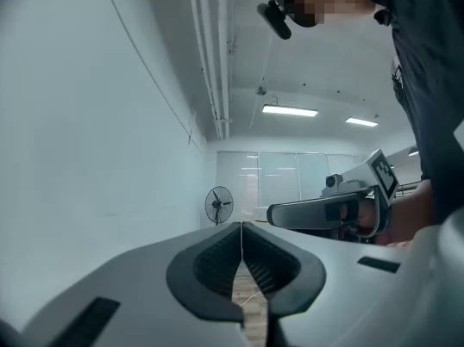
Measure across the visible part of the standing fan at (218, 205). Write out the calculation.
Actual size ≈ 62.7 cm
Edges: (204, 205), (233, 205)
Size in the image = 233 − 204 = 29 px
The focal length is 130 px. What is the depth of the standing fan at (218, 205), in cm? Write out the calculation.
Depth = focal length × actual size / size in the image = 130 × 62.7 / 29 = 281.1 cm
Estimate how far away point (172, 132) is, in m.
1.365
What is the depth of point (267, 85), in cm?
277.8
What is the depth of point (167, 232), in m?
1.218
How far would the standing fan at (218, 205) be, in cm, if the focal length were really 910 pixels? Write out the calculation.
Depth = focal length × actual size / size in the image = 910 × 62.7 / 29 = 1967.5 cm
